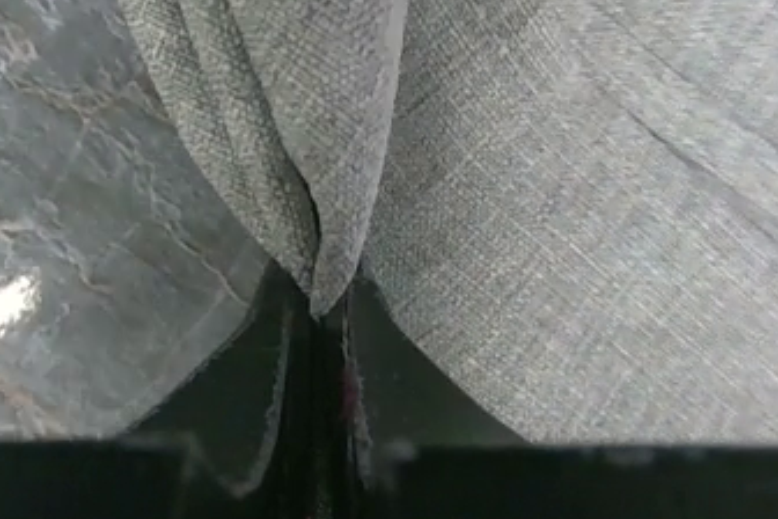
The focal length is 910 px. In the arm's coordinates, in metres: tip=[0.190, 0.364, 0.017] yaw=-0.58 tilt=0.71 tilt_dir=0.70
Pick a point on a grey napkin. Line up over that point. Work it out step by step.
Grey napkin: at (695, 156)
Where the gripper would land: (313, 263)
Offset right in the picture ≈ 0.071 m
Offset up in the picture ≈ 0.016 m
Picture right, in the arm's axes = (cos(yaw), sin(yaw)) = (cos(-0.58), sin(-0.58)) = (0.836, -0.548)
Picture up, in the arm's axes = (-sin(yaw), cos(yaw)) = (0.548, 0.836)
Move = offset right · picture right + offset up · picture up = 0.071 · (0.836, -0.548) + 0.016 · (0.548, 0.836) = (0.068, -0.026) m
Goal = tip + move = (0.190, 0.364) + (0.068, -0.026) = (0.258, 0.338) m
Length of the move = √(0.068² + (-0.026)²) = 0.073 m
Lined up to begin with (within 0.02 m)? 0.073 ≥ 0.02, so no
